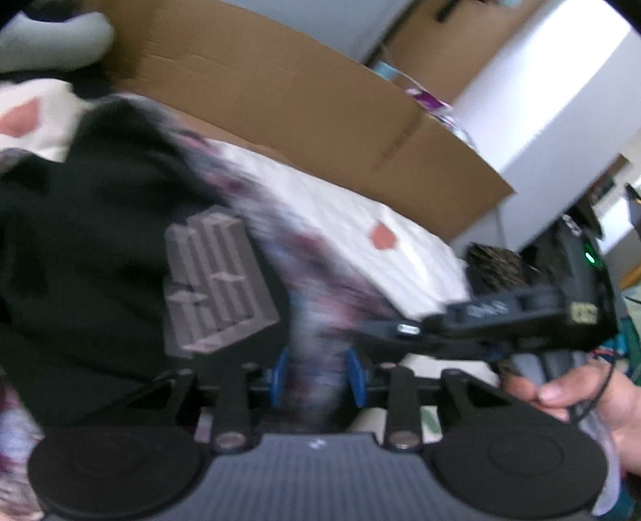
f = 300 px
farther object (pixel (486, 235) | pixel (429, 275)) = pixel (486, 235)
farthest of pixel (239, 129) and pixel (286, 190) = pixel (239, 129)
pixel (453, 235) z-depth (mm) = 570
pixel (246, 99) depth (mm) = 430
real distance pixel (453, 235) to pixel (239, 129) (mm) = 469
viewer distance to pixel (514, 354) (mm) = 160
